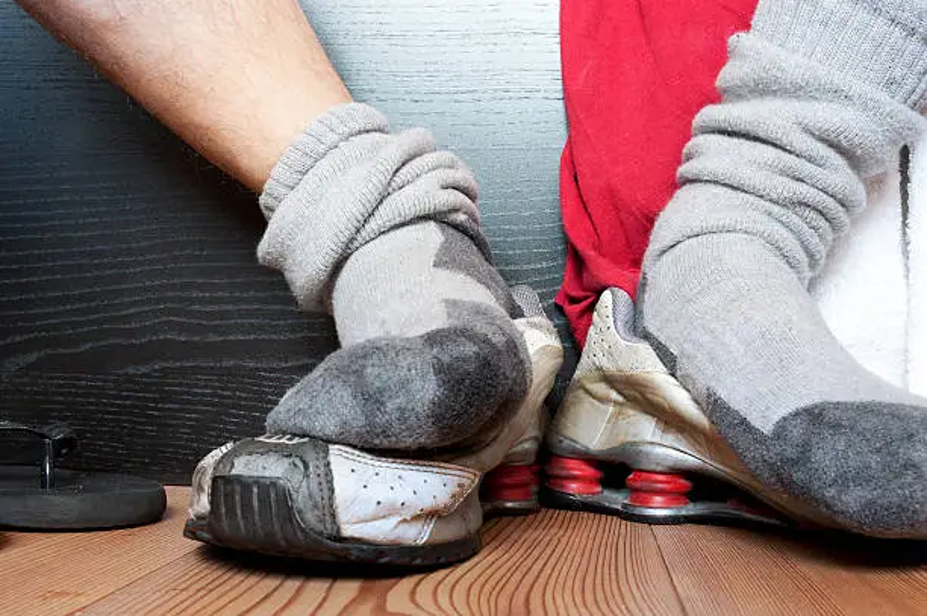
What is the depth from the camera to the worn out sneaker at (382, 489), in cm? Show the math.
Edges: (184, 534), (558, 332)
Actual size across the line of sight: about 20.3 cm
Size in pixels = sqrt((558 - 184)^2 + (534 - 332)^2) = 425 px
Focal length: about 990 px
Distance = focal length * actual size / size in pixels = 990 * 20.3 / 425 = 47.3 cm
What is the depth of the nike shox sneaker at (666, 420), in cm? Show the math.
Edges: (608, 288), (827, 526)
Actual size across the line of sight: about 23.0 cm
Size in pixels = sqrt((827 - 608)^2 + (526 - 288)^2) = 323 px
Distance = focal length * actual size / size in pixels = 990 * 23.0 / 323 = 70.5 cm
